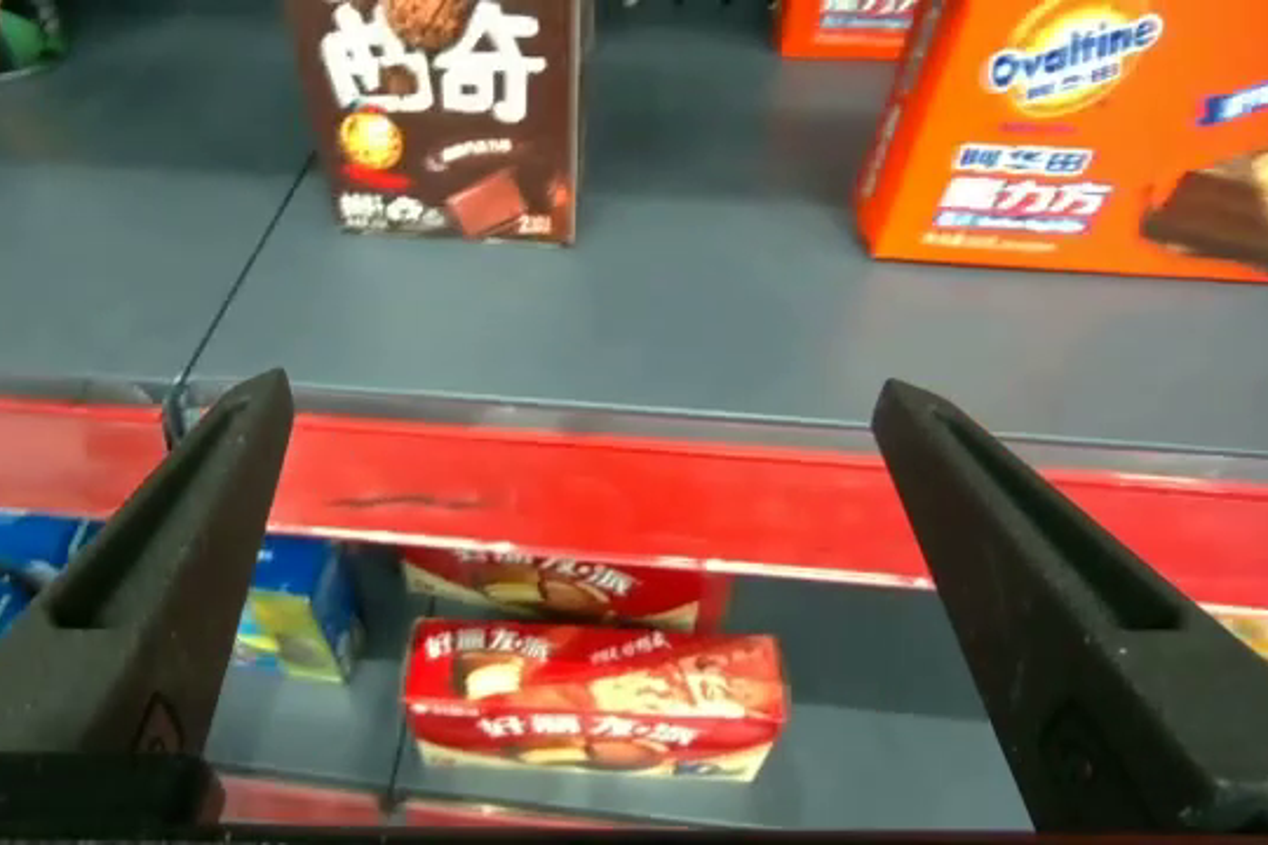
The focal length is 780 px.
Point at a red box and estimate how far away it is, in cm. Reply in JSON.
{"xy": [597, 693], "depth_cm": 47.2}
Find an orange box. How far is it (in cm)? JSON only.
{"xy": [1078, 130], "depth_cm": 22.8}
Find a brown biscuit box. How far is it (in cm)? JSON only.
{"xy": [444, 106], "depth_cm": 26.1}
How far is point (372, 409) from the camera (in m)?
0.233
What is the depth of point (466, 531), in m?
0.237
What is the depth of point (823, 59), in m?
0.387
